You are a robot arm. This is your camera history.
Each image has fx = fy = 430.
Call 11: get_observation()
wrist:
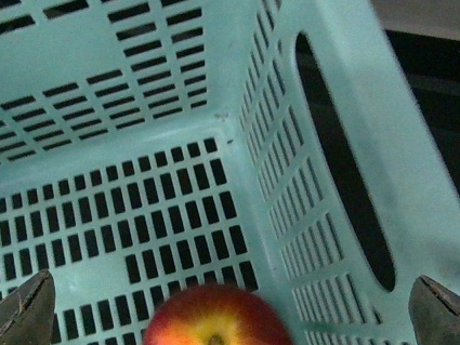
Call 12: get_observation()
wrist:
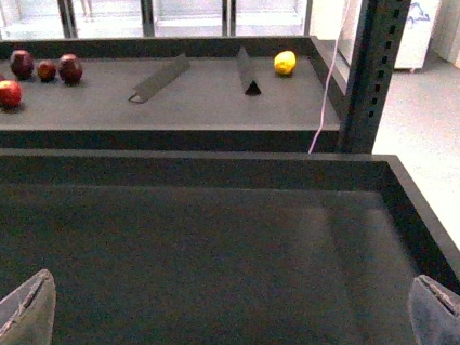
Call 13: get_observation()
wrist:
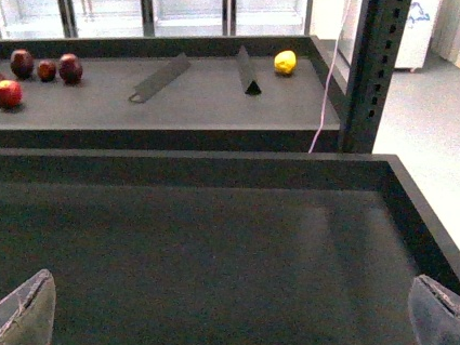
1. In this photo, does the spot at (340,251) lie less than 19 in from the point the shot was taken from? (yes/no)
No.
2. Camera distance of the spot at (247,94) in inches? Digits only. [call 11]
11.3
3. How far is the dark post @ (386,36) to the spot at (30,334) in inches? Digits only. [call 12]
30.4
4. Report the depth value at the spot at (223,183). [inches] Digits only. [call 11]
12.7
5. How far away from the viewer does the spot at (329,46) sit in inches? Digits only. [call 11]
6.1
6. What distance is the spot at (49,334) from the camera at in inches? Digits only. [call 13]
3.7
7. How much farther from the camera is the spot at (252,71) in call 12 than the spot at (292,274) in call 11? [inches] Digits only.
42.6
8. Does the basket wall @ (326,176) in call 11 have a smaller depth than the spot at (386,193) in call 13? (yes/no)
Yes.
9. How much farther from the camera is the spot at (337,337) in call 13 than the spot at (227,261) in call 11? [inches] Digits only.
10.4
